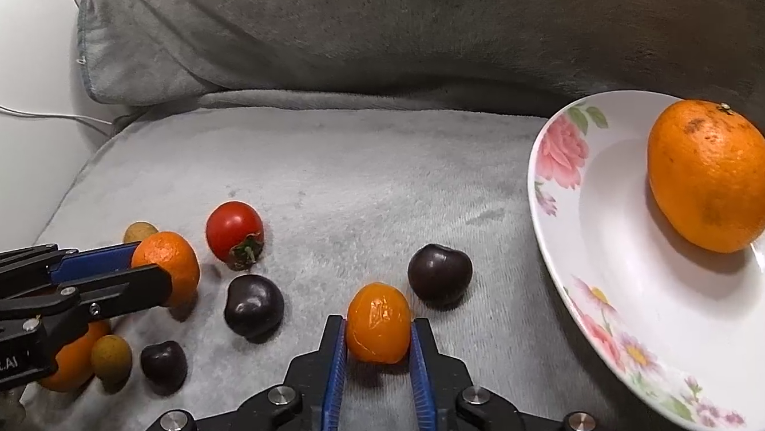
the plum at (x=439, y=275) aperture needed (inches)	1
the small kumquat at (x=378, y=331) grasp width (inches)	1
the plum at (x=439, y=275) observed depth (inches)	5
